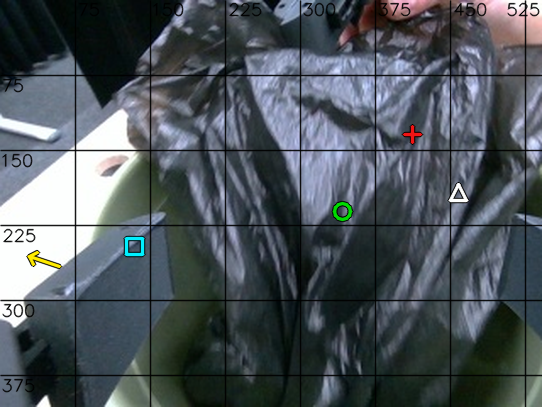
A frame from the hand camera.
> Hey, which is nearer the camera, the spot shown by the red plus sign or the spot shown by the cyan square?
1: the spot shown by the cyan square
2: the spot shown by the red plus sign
1
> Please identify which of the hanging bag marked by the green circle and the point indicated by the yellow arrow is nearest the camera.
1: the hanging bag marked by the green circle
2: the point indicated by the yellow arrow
1
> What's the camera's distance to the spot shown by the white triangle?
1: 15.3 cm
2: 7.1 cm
1
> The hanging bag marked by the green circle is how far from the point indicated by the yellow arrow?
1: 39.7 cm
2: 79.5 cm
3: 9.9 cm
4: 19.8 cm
1
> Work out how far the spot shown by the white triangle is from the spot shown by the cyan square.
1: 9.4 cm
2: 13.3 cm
2
